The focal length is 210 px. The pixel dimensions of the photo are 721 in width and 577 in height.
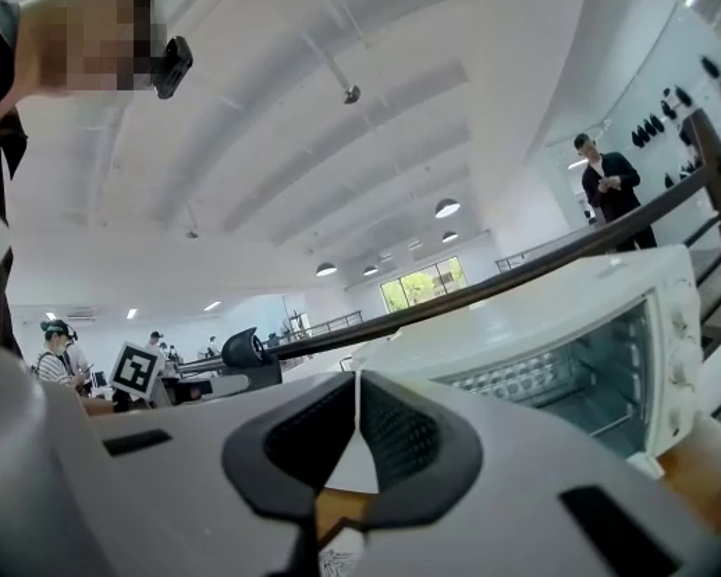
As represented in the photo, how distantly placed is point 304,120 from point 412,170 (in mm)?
2667

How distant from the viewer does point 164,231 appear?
3055 millimetres

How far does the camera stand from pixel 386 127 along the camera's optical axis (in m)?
2.87

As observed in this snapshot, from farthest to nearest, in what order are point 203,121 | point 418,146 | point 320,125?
point 418,146, point 320,125, point 203,121

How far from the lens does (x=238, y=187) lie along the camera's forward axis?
311.5cm

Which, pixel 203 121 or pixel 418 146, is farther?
pixel 418 146

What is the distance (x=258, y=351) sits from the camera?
83.1 centimetres

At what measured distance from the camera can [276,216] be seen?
4.38 m

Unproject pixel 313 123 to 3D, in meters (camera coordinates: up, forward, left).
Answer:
(2.353, 2.413, 0.666)

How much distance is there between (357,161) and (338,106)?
4.309 ft

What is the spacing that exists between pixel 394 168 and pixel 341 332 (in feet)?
14.04

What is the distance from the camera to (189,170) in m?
2.26

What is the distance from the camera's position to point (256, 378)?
79.7 centimetres

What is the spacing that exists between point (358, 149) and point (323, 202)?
1.62 meters

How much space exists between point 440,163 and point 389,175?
127.2 cm

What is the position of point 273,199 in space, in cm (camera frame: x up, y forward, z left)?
(174.0, 371.1, 172.6)

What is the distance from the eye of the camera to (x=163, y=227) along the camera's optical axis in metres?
2.94

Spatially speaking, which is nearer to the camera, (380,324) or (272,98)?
(380,324)

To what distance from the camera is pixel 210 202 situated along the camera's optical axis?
3.15 meters

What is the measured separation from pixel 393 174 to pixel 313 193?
178.1 centimetres

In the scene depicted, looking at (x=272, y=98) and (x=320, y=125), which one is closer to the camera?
(x=272, y=98)

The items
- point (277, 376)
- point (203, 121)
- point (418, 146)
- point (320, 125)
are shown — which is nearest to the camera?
point (277, 376)

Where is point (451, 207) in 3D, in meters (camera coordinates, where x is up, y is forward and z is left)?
(1.545, 3.699, -1.788)
